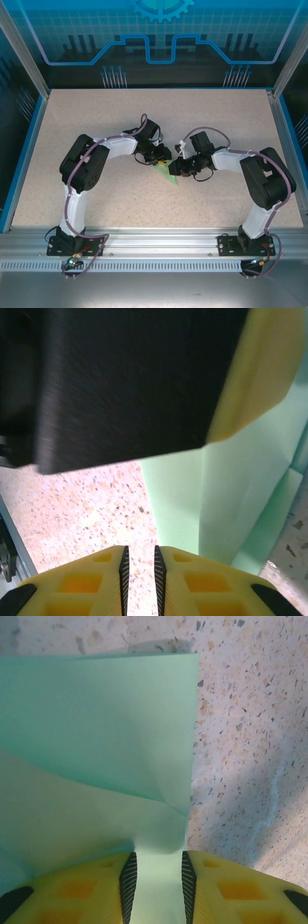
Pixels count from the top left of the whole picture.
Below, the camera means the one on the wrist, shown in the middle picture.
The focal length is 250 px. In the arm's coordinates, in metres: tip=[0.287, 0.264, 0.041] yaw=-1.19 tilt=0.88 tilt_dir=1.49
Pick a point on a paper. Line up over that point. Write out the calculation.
Paper: at (240, 488)
Going straight down, the gripper lands at: (198, 532)
Error right in the picture: about 0.020 m
Error up in the picture: about 0.025 m
Picture right, in the arm's axes = (cos(yaw), sin(yaw)) = (cos(-1.19), sin(-1.19)) = (0.372, -0.928)
Picture up, in the arm's axes = (-sin(yaw), cos(yaw)) = (0.928, 0.372)
Move = error right * picture right + error up * picture up = 0.020 * (0.372, -0.928) + 0.025 * (0.928, 0.372) = (0.031, -0.009) m
Goal = tip + move = (0.287, 0.264) + (0.031, -0.009) = (0.318, 0.255) m
Length of the move = sqrt(0.031^2 + (-0.009)^2) = 0.032 m
Already lined up (within 0.02 m)? 0.032 >= 0.02, so no
